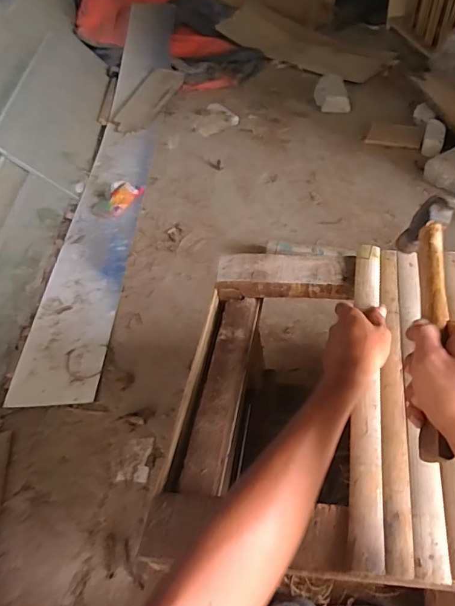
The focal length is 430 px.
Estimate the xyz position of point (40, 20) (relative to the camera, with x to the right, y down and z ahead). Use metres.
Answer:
(-0.668, -1.036, 1.769)

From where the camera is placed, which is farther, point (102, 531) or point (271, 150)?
point (271, 150)

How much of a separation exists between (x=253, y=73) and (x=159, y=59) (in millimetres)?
417

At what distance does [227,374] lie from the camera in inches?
21.57

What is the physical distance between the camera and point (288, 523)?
1.074 feet

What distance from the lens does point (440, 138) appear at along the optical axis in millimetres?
1436

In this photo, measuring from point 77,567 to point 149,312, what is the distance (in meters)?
0.623

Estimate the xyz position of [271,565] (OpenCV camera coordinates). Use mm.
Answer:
(35, 203, 313)

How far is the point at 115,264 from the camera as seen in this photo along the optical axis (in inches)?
52.93

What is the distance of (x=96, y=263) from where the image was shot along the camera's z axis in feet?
4.435

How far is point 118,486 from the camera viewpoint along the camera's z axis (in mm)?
909

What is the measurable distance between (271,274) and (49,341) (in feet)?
2.528

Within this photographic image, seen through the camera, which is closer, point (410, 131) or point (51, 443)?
point (51, 443)

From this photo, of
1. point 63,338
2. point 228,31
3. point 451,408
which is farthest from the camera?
point 228,31

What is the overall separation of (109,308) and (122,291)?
6.9 centimetres

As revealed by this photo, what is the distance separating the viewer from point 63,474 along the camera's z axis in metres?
0.948

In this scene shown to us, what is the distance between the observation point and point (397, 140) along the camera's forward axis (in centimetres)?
150.0

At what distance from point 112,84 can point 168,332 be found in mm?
1409

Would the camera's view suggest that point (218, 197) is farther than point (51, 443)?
Yes

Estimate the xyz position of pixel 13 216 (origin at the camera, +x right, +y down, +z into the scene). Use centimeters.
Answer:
(-61.9, -24.6, 138.9)

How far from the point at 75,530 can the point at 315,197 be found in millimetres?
1138

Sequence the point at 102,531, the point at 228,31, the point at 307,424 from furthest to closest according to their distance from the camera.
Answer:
the point at 228,31, the point at 102,531, the point at 307,424

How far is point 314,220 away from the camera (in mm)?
1357
